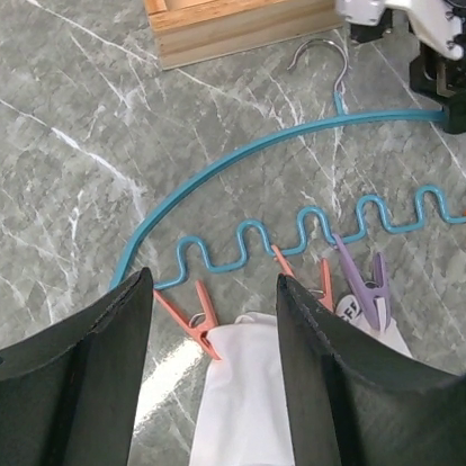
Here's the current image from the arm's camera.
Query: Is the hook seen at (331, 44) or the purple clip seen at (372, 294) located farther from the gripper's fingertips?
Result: hook
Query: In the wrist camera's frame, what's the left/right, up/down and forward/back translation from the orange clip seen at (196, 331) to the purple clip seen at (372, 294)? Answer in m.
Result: 0.129 right; 0.028 up; 0.002 back
